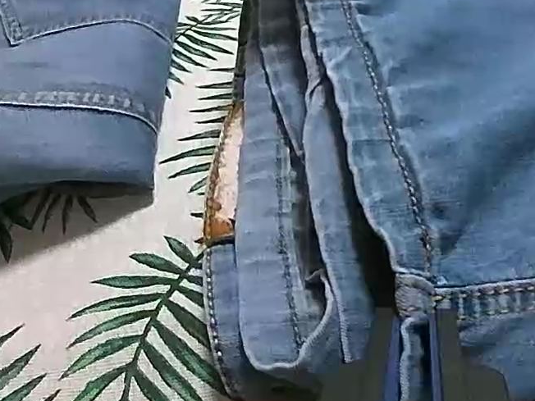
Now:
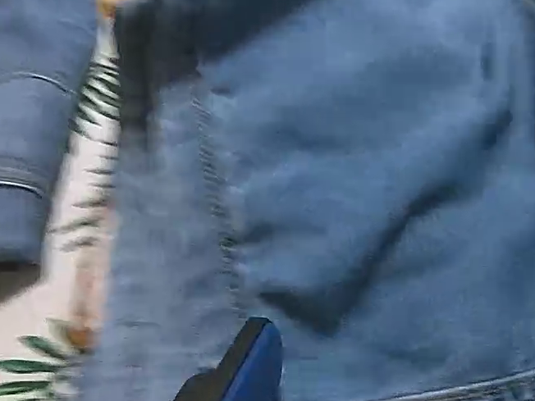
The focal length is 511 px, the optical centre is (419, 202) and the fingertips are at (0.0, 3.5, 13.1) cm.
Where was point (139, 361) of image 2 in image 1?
[290, 247]
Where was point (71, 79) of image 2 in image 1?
[166, 29]
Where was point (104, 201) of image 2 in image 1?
[212, 129]
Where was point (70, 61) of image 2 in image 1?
[163, 13]
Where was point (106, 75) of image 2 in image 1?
[193, 33]
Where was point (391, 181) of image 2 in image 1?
[526, 97]
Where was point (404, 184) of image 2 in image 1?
out of view
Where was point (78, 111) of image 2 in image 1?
[172, 60]
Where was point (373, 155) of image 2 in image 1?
[508, 77]
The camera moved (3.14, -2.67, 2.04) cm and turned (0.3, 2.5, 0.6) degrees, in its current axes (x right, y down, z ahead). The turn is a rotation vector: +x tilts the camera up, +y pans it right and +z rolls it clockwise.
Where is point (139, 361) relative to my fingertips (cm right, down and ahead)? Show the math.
Same point in image 1: (290, 247)
Lens distortion: too large to triangulate
Depth ≈ 11.0 cm
Right of the camera ≈ -7.1 cm
Down from the camera ≈ 4.0 cm
Offset = (right, down, depth) − fingertips = (-7.1, 4.0, 11.0) − (0.0, 3.5, 13.1) = (-7.1, 0.5, -2.1) cm
Would closing now pinch that exact spot? no
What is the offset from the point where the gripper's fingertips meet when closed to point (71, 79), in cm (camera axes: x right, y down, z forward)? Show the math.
Same point in image 1: (166, 29)
Lens distortion: too large to triangulate
Depth ≈ 20.6 cm
Right of the camera ≈ -17.4 cm
Down from the camera ≈ -6.1 cm
Offset = (right, down, depth) − fingertips = (-17.4, -6.1, 20.6) − (0.0, 3.5, 13.1) = (-17.4, -9.6, 7.5) cm
Would closing now pinch that exact spot? no
